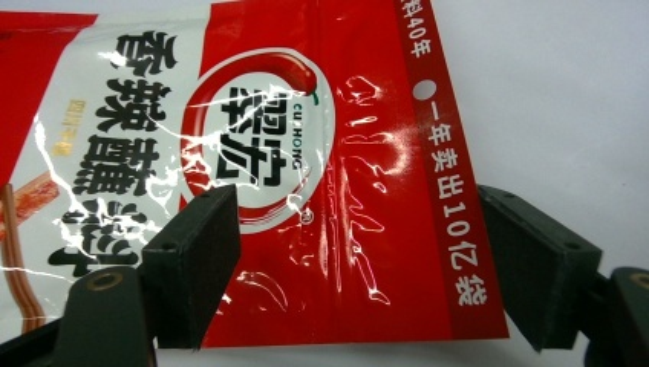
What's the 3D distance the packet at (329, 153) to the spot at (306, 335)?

0.058 m.

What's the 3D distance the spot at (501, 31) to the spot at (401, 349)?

0.143 m.

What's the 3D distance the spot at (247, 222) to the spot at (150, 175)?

0.043 m.

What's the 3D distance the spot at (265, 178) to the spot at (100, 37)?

0.111 m.

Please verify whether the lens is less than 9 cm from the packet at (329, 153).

No.

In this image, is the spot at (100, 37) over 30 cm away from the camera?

No.

